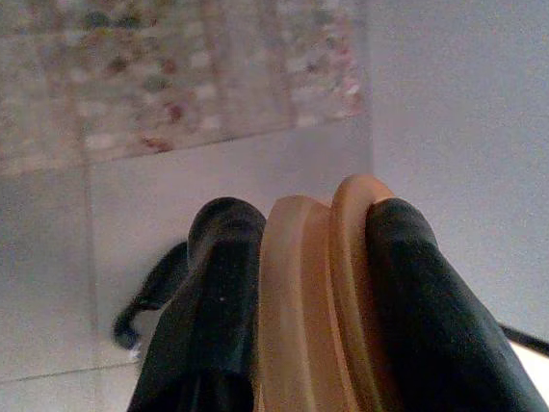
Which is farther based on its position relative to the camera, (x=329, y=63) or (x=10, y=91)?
(x=329, y=63)

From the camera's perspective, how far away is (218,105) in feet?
2.100

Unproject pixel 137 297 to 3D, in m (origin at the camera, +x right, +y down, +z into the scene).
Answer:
(-0.217, 0.146, 0.626)

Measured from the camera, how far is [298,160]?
67.2 cm

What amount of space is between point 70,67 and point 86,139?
0.356 feet

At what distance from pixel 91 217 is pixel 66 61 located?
0.239 m

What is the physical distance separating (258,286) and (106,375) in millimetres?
659

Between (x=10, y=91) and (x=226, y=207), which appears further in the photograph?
(x=10, y=91)

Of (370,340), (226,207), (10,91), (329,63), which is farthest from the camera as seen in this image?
(329,63)

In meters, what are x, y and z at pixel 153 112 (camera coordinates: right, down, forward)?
(-0.190, -0.148, 0.621)

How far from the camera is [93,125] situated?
0.607 metres

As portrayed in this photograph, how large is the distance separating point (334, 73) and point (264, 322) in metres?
0.669

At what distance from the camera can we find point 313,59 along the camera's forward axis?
0.667 meters

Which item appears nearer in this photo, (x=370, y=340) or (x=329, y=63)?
(x=370, y=340)

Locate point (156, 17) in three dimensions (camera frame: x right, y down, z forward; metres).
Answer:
(-0.185, -0.296, 0.613)

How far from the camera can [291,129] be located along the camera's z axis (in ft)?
2.186

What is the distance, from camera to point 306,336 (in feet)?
0.204

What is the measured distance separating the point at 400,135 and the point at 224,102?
1.016ft

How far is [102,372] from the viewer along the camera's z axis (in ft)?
2.022

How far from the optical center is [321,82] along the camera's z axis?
0.672m

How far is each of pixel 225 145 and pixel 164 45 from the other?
0.183 m

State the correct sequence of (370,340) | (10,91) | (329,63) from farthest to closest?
(329,63)
(10,91)
(370,340)

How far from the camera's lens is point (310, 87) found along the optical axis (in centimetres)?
66.9
